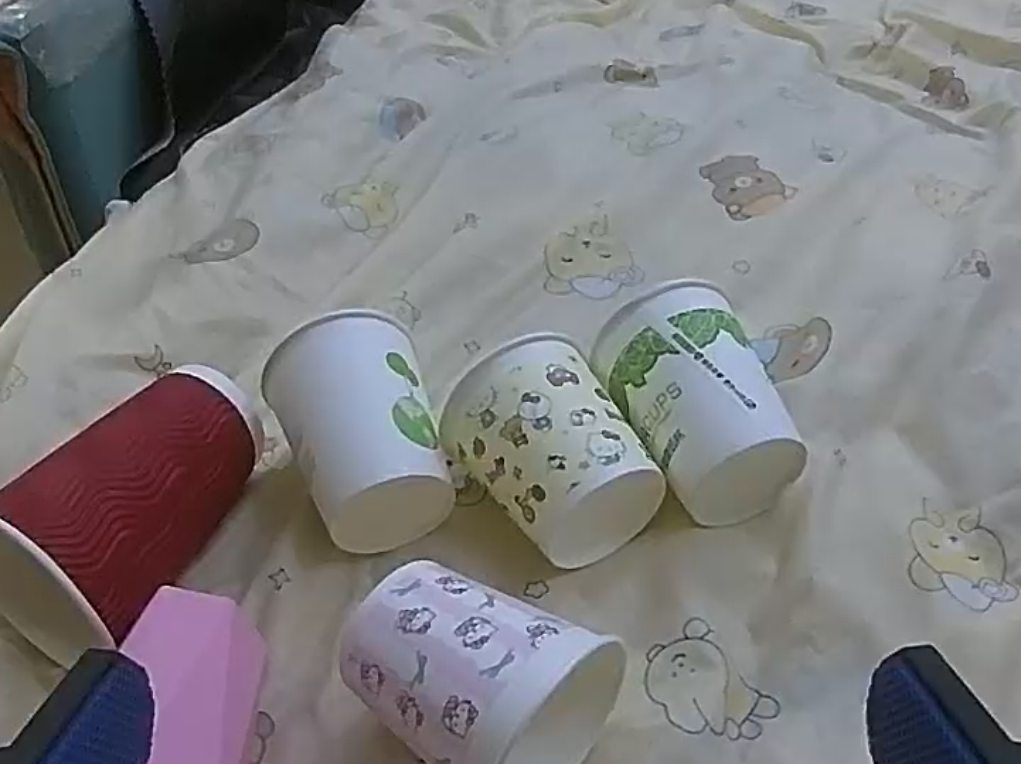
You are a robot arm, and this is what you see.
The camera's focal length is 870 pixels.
### Sweeping your eyes across this photo in one direction, from which side, left or right, should you start so that the cat-print paper cup at x=500, y=691 is seen before the red ribbed cup at x=75, y=543?
Right.

### Suppose the image is cut in two down the middle and only the left piece is saved. Is the red ribbed cup at x=75, y=543 in the saved piece?
Yes.

